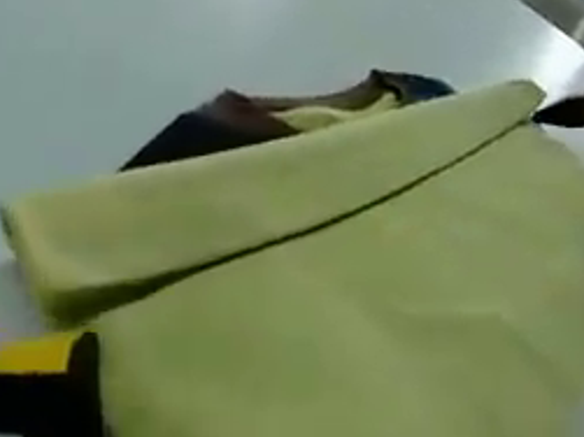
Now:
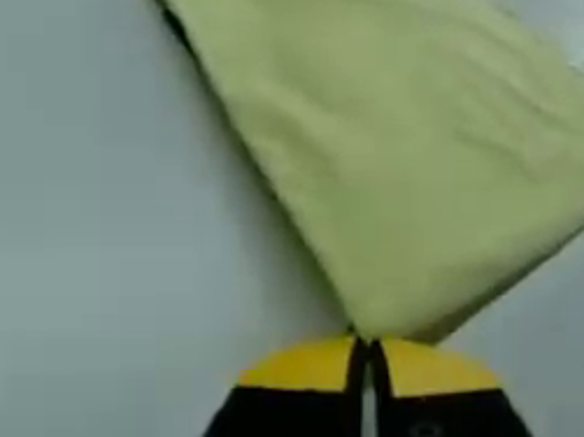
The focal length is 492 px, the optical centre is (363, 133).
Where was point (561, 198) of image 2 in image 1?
out of view
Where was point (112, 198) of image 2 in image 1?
out of view
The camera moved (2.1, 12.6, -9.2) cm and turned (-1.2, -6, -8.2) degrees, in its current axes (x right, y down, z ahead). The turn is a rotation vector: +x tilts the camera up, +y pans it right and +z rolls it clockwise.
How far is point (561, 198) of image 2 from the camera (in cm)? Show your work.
Same point in image 1: out of view, so can't triangulate
Estimated depth ≈ 24.8 cm
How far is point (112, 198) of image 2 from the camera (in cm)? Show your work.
Same point in image 1: out of view, so can't triangulate
Estimated depth ≈ 13.4 cm
